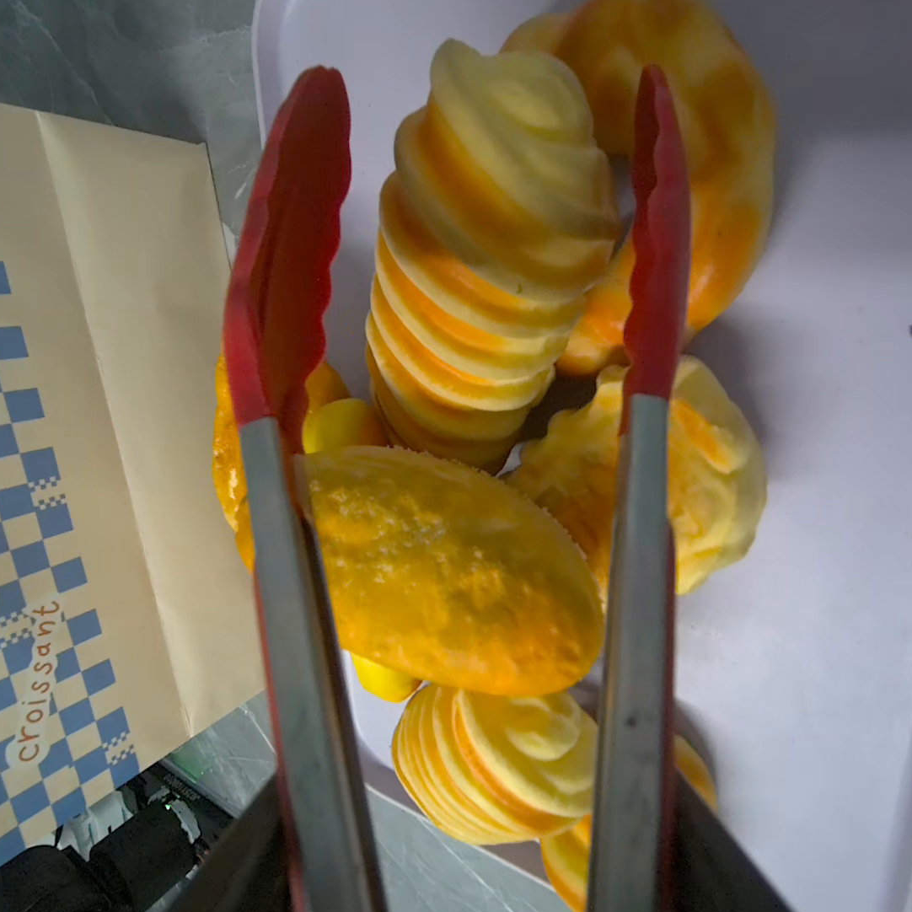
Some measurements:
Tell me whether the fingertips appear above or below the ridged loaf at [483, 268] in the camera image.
below

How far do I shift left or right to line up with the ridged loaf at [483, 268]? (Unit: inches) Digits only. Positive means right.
+0.2

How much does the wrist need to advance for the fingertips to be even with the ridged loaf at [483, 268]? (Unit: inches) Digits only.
3.1

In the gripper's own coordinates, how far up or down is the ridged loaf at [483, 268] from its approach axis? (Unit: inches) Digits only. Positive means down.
-2.6

